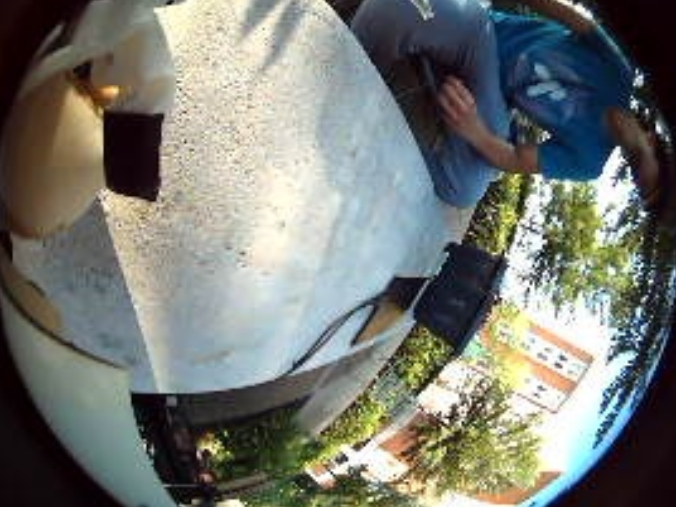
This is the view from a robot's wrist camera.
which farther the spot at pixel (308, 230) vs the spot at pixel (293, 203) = the spot at pixel (308, 230)
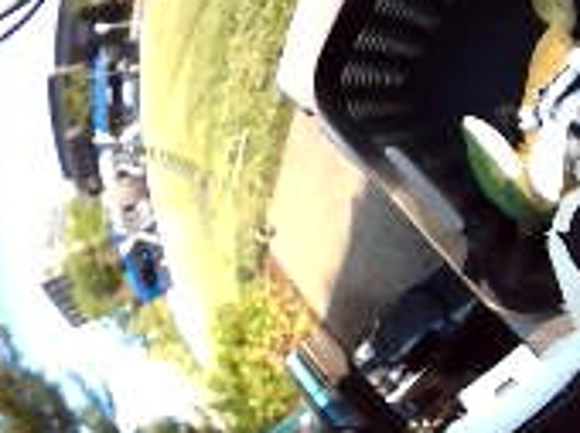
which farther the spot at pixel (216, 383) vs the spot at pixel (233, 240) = the spot at pixel (233, 240)
